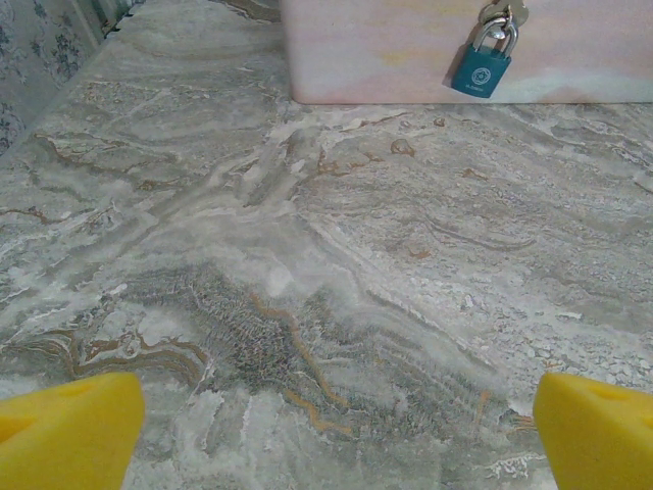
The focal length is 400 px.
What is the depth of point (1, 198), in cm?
21.9
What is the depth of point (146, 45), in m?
0.318
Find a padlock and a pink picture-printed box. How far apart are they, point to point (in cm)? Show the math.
Padlock: pixel (484, 65), depth ≈ 22.1 cm
Pink picture-printed box: pixel (357, 51), depth ≈ 22.8 cm
Gap across the image ≈ 7.1 cm
Depth gap = 22.8 - 22.1 = 0.7 cm
Total distance = sqrt(gap across the image^2 + depth gap^2) = sqrt(7.1^2 + 0.7^2) = 7.1 cm
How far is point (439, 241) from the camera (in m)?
0.190
